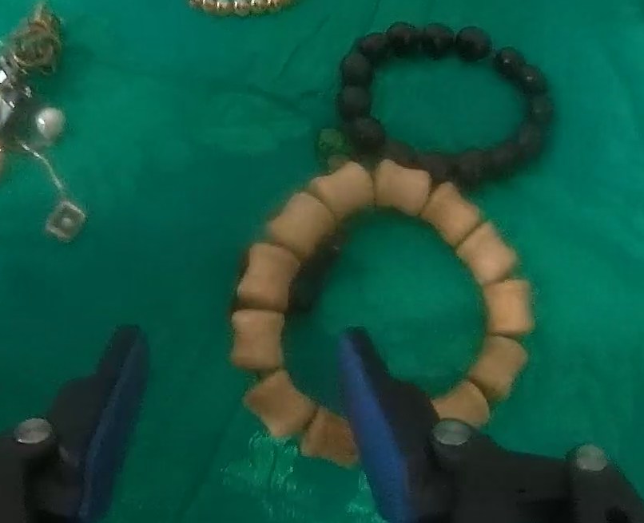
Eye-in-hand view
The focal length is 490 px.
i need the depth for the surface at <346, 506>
13.5 centimetres.

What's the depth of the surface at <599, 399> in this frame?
14.0 centimetres.

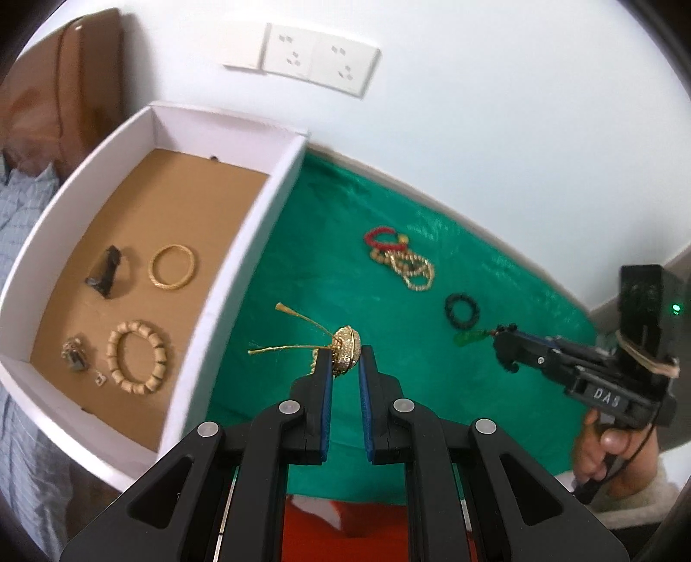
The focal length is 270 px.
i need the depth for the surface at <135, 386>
21.8 centimetres.

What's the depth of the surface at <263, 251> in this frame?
35.7 centimetres.

